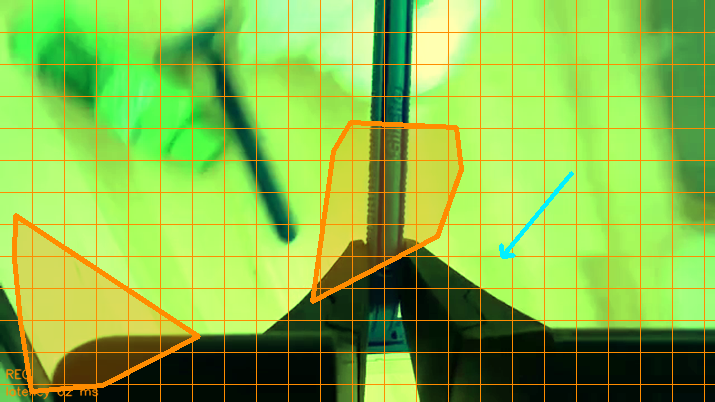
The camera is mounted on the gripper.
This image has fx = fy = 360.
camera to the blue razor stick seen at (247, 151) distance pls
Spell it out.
One hundred eighty-eight millimetres.
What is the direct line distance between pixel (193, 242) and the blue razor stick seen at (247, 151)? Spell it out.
Fifty-nine millimetres.
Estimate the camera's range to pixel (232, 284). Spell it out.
Two hundred one millimetres.
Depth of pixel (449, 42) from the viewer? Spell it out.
One hundred sixty-four millimetres.
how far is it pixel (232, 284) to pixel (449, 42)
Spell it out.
One hundred sixty-five millimetres.
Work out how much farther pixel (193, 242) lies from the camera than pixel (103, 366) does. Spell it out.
One hundred sixty-one millimetres.
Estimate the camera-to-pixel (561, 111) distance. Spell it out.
One hundred ninety millimetres.
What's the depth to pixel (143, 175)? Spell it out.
One hundred ninety-two millimetres.
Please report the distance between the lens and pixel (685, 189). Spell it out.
One hundred ninety-six millimetres.
